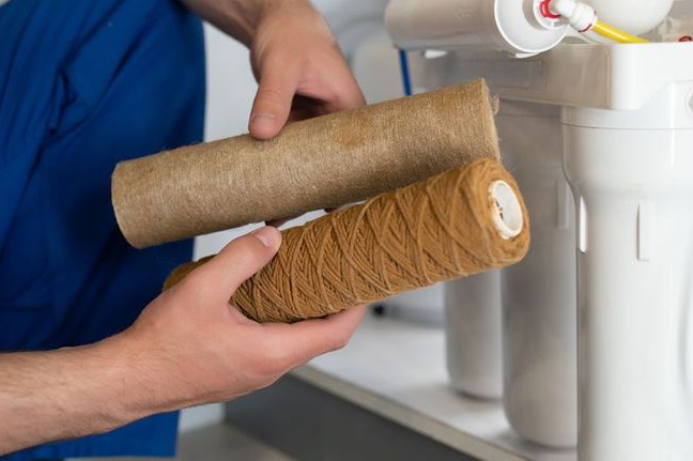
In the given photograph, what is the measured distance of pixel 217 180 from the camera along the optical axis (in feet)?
2.47

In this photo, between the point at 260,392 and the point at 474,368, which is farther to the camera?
the point at 260,392

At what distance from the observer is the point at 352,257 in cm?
65

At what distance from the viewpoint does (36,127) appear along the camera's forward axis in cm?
93

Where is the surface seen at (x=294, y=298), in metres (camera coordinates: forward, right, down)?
(0.70, -0.04, 0.05)

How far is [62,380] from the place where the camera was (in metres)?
0.64

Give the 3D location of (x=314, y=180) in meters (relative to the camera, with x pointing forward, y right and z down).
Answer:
(0.73, -0.02, -0.04)

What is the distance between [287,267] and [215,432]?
2.34 ft

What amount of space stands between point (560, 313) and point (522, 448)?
0.13m

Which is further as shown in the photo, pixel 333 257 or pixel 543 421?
pixel 543 421

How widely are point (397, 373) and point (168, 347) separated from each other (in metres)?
0.49

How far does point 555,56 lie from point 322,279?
243 mm

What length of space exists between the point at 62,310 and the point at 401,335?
1.48ft

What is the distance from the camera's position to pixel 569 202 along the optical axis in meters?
0.85

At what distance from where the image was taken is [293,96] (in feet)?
2.73

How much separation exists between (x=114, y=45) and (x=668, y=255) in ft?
1.81

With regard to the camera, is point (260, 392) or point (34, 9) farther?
point (260, 392)

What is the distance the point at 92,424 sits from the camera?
0.67 meters

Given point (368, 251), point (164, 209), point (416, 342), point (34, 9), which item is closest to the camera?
point (368, 251)

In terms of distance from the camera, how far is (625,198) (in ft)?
2.32

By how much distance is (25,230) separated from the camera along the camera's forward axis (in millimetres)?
948

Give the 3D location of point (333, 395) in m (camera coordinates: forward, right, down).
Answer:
(1.13, -0.02, 0.19)

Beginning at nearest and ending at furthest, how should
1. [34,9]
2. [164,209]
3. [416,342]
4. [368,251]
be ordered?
1. [368,251]
2. [164,209]
3. [34,9]
4. [416,342]
